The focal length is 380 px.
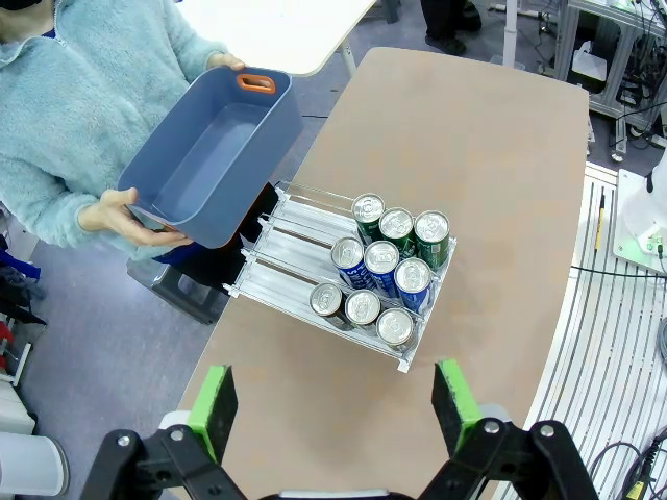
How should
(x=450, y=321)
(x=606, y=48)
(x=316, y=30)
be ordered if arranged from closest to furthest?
1. (x=450, y=321)
2. (x=316, y=30)
3. (x=606, y=48)

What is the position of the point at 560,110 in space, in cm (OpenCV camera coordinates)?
(51.4, -32.6, 71.0)

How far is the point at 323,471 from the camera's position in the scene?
562mm

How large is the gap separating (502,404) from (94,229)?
2.390 feet

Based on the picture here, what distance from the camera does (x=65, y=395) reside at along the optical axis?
177.0 cm

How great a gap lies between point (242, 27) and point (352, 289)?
1.08 m

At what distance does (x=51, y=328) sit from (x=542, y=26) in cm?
395.1

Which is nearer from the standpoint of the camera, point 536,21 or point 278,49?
point 278,49

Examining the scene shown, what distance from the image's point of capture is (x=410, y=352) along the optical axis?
59.1cm

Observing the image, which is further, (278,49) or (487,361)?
(278,49)

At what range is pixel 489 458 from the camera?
0.281ft

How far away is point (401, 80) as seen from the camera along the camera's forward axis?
852 mm

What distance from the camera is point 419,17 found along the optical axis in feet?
7.60

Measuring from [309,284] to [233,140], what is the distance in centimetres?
29.5

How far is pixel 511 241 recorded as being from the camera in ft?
2.08

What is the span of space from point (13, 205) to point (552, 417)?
1.09m

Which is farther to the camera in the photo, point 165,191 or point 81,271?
point 81,271

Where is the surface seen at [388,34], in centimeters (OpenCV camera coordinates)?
(36.5, -152.2, 229.6)

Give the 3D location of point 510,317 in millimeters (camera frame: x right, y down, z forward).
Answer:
(296, 109, 585)

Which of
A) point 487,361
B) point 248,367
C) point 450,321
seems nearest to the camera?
point 487,361

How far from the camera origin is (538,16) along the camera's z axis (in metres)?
2.01

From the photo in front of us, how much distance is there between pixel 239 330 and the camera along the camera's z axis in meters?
0.70

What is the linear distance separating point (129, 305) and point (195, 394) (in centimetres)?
152.3
